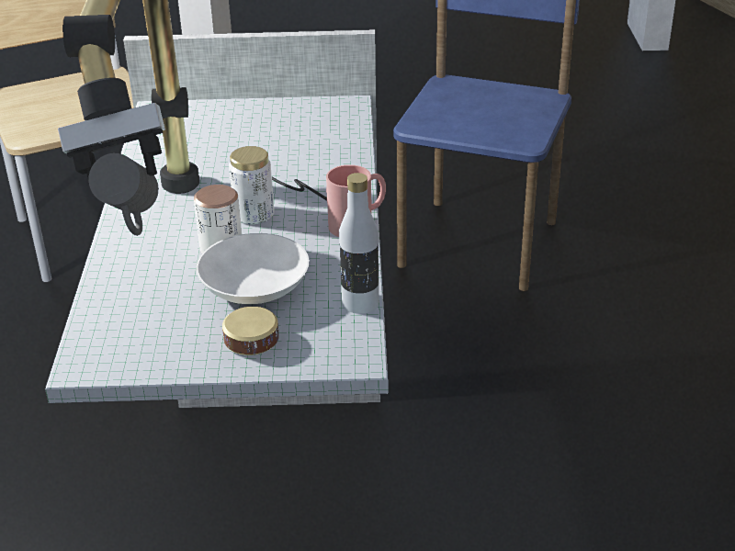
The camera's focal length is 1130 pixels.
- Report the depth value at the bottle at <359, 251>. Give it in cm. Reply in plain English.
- Measured from the camera, the bottle at <359, 251> is 172cm away.
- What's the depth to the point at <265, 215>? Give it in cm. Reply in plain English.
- In this image, the depth of the point at <265, 215> is roughly 200cm.
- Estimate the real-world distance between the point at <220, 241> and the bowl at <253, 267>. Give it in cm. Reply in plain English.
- The straight-line distance between the point at <220, 241> and the bowl at <253, 267> is 7cm.
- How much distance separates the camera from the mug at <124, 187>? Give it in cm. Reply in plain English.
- The camera sees the mug at <124, 187> at a depth of 146cm.
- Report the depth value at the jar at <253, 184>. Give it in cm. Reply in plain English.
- The camera sees the jar at <253, 184> at a depth of 196cm.
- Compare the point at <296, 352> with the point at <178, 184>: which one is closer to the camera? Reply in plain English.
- In the depth comparison of the point at <296, 352> and the point at <178, 184>, the closer one is the point at <296, 352>.
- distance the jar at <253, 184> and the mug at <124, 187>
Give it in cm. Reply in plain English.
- Between the jar at <253, 184> and the mug at <124, 187>, the distance is 51cm.
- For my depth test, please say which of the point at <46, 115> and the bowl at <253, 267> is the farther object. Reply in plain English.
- Comparing the bowl at <253, 267> and the point at <46, 115>, the more distant object is the point at <46, 115>.
